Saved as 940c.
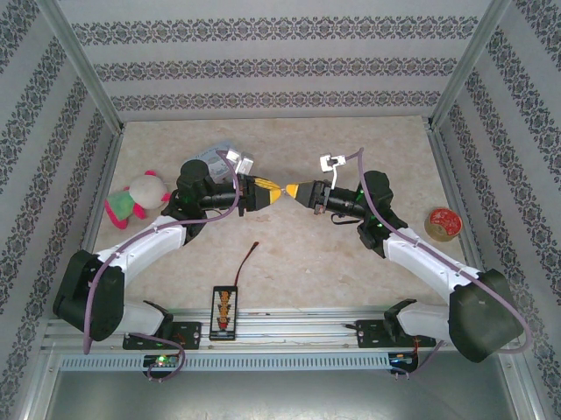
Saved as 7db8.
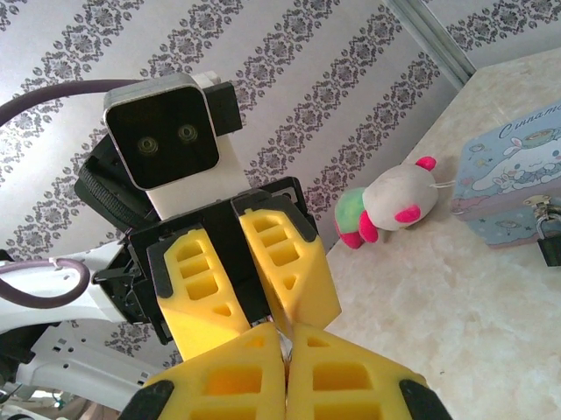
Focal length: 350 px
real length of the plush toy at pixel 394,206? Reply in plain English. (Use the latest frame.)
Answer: I make the plush toy at pixel 394,206 about 18.7 cm.
